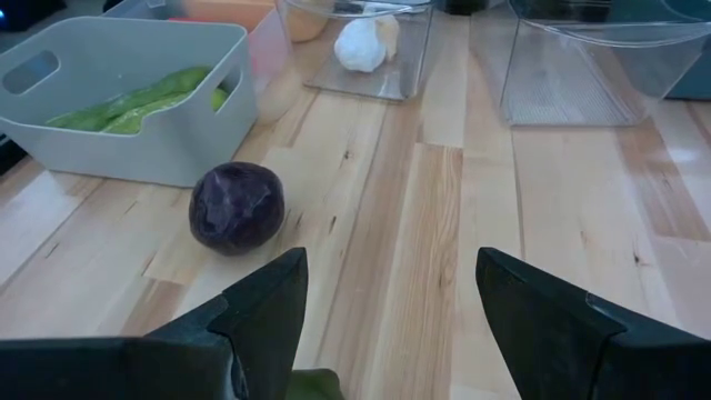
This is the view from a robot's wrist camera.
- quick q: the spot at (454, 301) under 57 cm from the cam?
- yes
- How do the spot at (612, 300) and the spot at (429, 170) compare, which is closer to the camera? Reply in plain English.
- The spot at (612, 300) is nearer.
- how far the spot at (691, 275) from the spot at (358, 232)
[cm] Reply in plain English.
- Somewhere around 22.5 cm.
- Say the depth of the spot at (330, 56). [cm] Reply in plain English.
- Roughly 44.5 cm from the viewpoint.
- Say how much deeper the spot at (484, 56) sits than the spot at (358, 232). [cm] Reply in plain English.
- Approximately 16.4 cm.
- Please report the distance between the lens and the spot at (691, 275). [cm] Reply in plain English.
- I'd say 23.6 cm.
